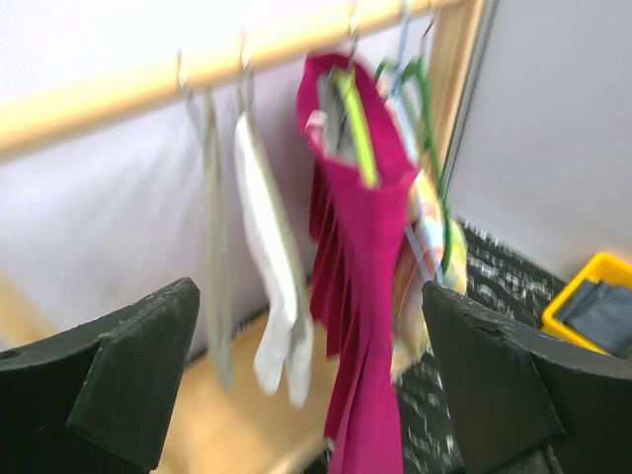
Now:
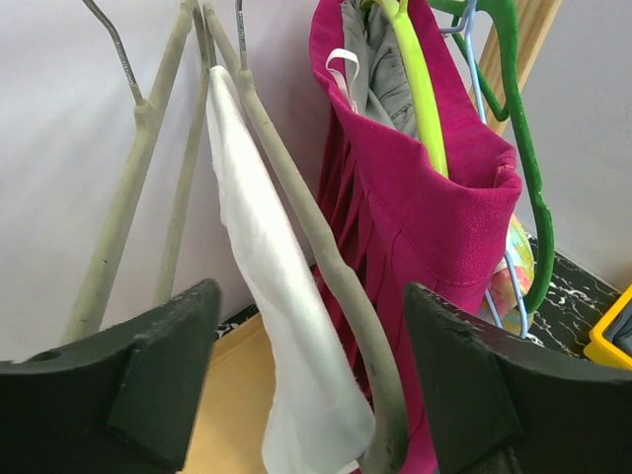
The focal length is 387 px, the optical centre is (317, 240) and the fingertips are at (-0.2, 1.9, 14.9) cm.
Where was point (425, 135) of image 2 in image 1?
[360, 165]
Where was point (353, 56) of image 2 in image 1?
[325, 116]
